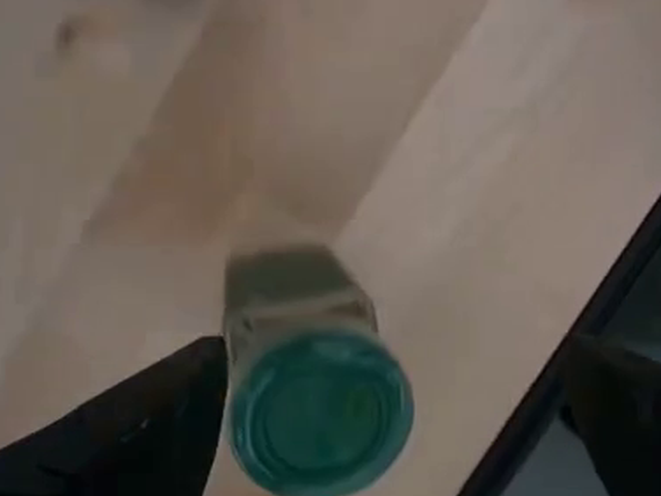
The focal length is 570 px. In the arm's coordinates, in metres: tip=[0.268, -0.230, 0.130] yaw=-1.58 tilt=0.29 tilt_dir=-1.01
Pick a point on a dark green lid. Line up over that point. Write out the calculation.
Dark green lid: pixel (320, 410)
Where the gripper would land: (293, 246)
Gap right in the image: about -0.010 m (as if seen from straight overhead; perspective puts the point's pixel right of the landing spot)
Gap up in the image: about -0.023 m
Image right, in the arm's axes = (cos(yaw), sin(yaw)) = (cos(-1.58), sin(-1.58)) = (-0.009, -1.000)
Image up, in the arm's axes = (-sin(yaw), cos(yaw)) = (1.000, -0.009)
Move = gap right * image right + gap up * image up = -0.010 * (-0.009, -1.000) + (-0.023) * (1.000, -0.009) = (-0.023, 0.010) m
Target = tip + move = (0.268, -0.230) + (-0.023, 0.010) = (0.245, -0.220) m
Length of the move = sqrt((-0.023)^2 + 0.010^2) = 0.025 m
Lined up before moving (within 0.02 m)? 0.025 >= 0.02, so no
